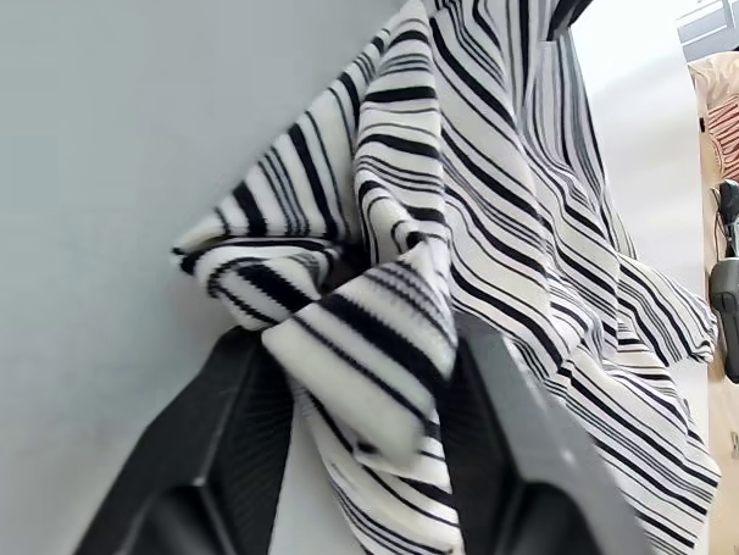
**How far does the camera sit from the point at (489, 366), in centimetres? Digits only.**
6.2

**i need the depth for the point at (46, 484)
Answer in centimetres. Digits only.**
7.0

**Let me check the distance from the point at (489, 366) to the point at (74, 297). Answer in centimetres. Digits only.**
8.2

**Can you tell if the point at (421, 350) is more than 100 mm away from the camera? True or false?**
false

